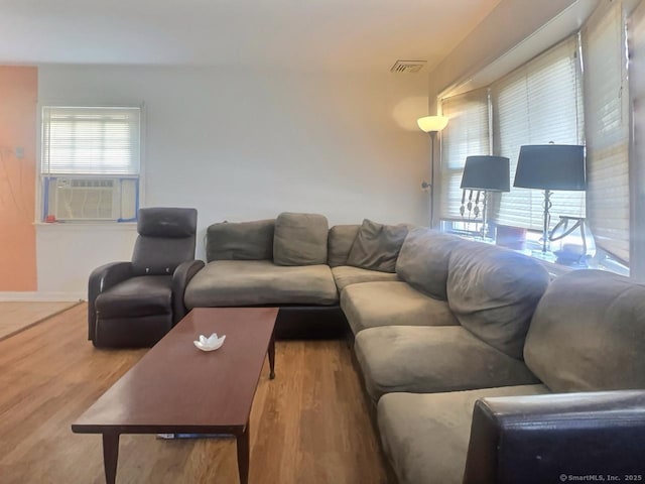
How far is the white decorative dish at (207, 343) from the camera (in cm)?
174.0
